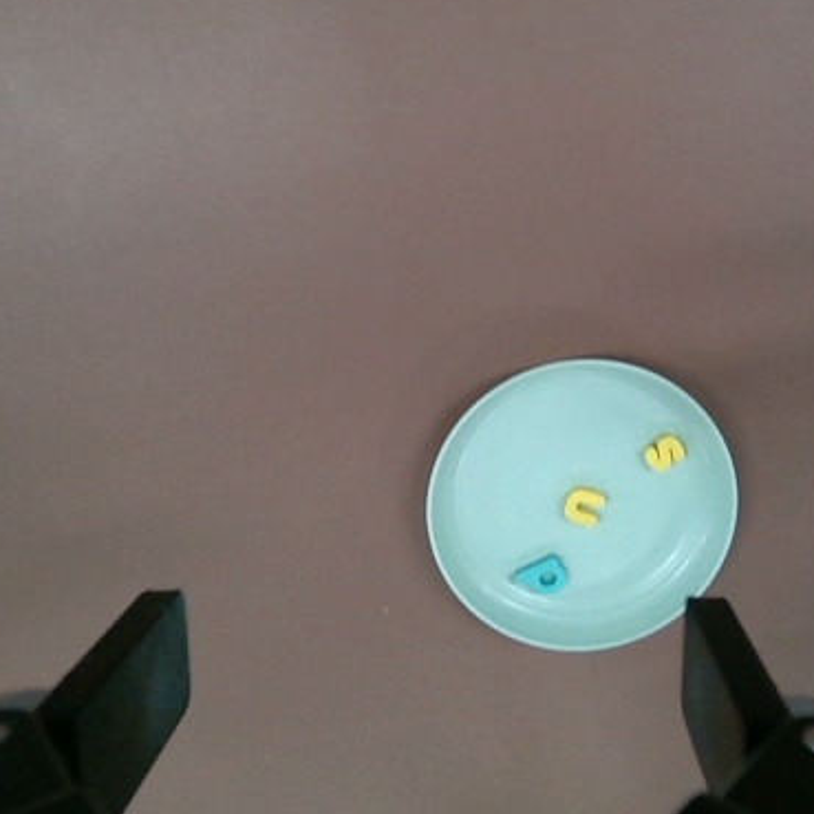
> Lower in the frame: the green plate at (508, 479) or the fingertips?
The fingertips.
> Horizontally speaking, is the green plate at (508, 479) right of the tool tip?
Yes.
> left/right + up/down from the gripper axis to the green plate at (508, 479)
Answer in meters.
Right: 0.020 meters; down: 0.098 meters.
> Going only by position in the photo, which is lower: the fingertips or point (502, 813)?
Point (502, 813).
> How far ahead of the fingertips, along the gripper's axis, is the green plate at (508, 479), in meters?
About 0.382 meters.
